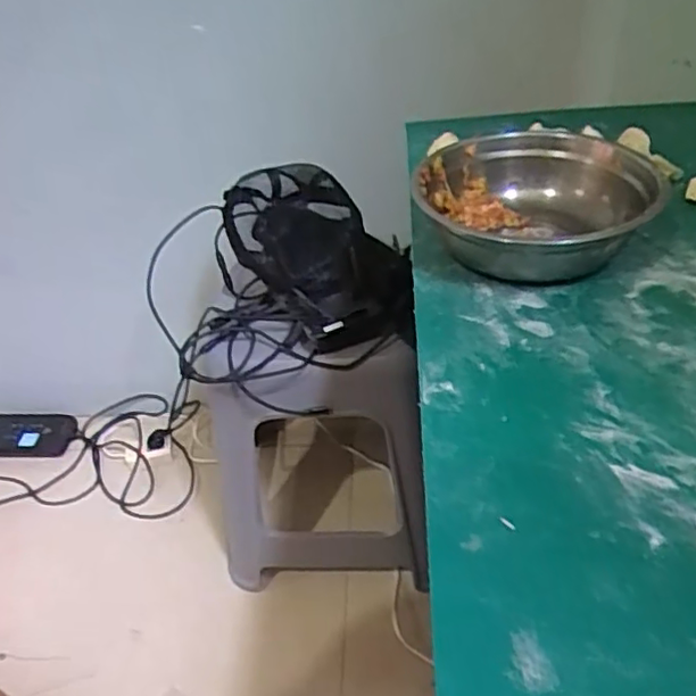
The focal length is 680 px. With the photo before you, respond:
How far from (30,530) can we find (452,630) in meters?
1.126

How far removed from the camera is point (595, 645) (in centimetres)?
32.3

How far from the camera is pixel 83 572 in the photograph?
119.1 centimetres

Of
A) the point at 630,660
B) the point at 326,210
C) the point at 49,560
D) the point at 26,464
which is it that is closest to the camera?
the point at 630,660

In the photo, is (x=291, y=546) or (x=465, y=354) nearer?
(x=465, y=354)

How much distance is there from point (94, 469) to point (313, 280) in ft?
2.415

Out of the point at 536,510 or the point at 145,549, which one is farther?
the point at 145,549

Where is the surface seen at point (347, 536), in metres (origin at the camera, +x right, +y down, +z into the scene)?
(-0.001, 0.288, 1.033)

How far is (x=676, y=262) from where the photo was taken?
22.04 inches

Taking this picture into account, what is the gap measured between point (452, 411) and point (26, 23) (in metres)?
0.925

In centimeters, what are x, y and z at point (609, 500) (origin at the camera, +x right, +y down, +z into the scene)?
(15.0, 8.8, 38.8)

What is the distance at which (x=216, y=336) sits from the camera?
35.07 inches

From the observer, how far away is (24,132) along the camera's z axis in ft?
3.731

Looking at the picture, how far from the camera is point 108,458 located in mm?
1353

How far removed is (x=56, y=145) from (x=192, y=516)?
69.0 centimetres

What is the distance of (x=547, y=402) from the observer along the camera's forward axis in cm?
44.4

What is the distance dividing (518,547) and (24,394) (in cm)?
130.4

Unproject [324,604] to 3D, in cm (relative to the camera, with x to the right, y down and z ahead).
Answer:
(-3.9, 42.5, 112.0)

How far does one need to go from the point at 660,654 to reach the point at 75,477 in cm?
123.2

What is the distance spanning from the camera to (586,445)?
41.7 centimetres

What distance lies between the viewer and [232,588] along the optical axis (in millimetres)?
1146

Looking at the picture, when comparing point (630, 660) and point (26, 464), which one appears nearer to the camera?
point (630, 660)

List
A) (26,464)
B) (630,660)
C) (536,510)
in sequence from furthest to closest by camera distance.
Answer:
(26,464)
(536,510)
(630,660)
